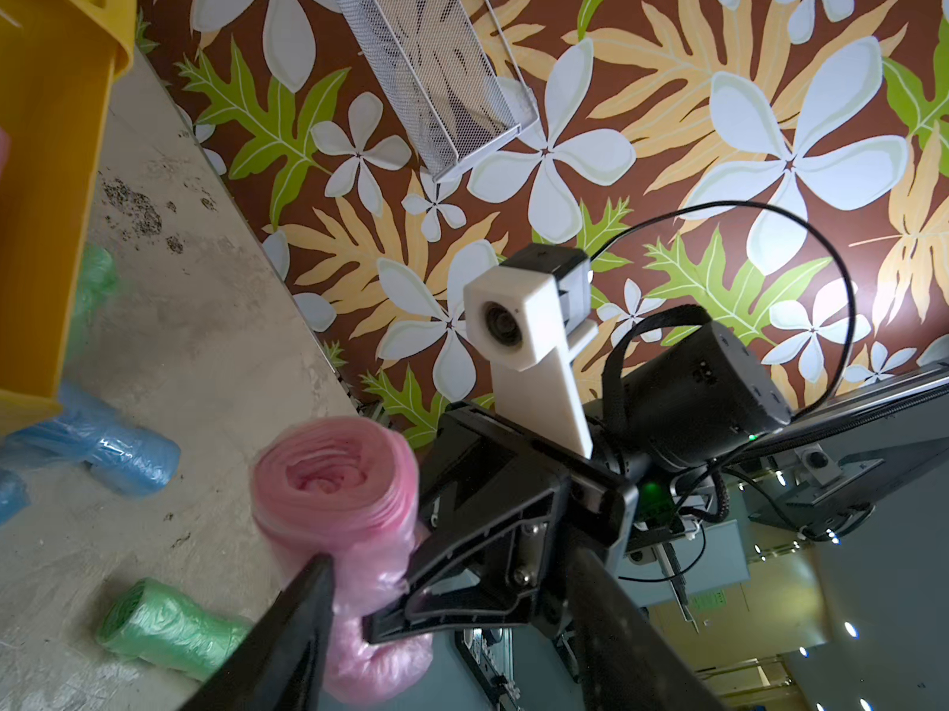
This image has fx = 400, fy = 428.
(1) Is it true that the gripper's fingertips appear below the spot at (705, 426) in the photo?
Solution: Yes.
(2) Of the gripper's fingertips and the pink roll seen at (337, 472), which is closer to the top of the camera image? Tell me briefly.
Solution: The pink roll seen at (337, 472) is closer to the top edge than the gripper's fingertips.
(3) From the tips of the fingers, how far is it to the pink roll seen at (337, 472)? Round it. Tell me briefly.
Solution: Approximately 0.04 metres.
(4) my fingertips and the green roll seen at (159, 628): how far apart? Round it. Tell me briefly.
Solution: approx 0.29 metres
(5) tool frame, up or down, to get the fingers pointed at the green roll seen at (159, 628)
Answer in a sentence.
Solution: The gripper should go down.
